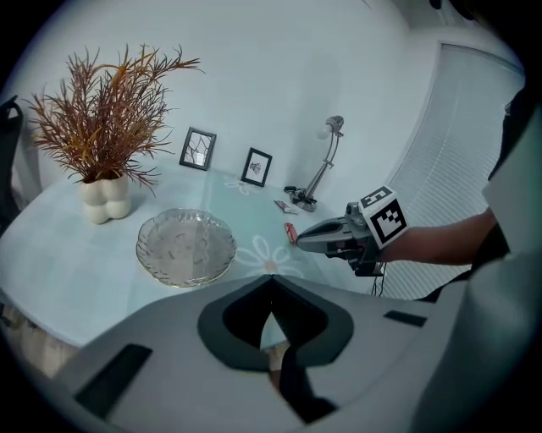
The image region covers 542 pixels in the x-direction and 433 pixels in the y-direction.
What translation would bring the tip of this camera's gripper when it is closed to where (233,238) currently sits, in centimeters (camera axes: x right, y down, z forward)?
(-8.0, -0.6, 12.3)

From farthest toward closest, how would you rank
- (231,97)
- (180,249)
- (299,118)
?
1. (299,118)
2. (231,97)
3. (180,249)

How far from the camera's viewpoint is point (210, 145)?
0.451 metres

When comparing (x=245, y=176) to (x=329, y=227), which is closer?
(x=329, y=227)

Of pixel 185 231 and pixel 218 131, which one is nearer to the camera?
pixel 185 231

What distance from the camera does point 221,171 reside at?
0.539m

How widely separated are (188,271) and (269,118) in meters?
0.606

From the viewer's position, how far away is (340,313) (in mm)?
50

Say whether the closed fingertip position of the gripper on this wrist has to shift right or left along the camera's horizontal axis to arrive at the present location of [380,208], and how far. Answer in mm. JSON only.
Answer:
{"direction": "right", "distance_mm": 145}

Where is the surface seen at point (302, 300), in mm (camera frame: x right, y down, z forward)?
(18, 51, 66)

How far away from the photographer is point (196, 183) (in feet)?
1.205

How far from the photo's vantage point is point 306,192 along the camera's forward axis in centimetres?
62.3

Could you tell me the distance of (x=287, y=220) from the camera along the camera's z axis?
0.439 metres

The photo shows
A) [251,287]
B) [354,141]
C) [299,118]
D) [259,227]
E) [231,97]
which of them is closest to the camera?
[251,287]

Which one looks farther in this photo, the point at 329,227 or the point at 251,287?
the point at 329,227

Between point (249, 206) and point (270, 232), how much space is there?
11.5 centimetres

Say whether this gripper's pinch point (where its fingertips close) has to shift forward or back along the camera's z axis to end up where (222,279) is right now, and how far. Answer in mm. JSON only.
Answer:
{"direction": "forward", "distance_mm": 71}

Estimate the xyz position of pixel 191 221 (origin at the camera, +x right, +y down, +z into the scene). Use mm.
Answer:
(-161, 14, 233)

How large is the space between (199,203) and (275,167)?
436 mm

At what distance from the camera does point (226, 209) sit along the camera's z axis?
1.096 feet

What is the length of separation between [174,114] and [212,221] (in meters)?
0.479

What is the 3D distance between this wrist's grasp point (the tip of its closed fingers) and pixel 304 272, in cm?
18.9

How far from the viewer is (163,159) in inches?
15.60

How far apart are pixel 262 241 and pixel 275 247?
0.033m

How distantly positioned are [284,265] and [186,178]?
39.1 cm

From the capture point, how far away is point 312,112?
511mm

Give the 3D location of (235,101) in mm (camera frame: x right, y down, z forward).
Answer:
(-145, -442, 399)
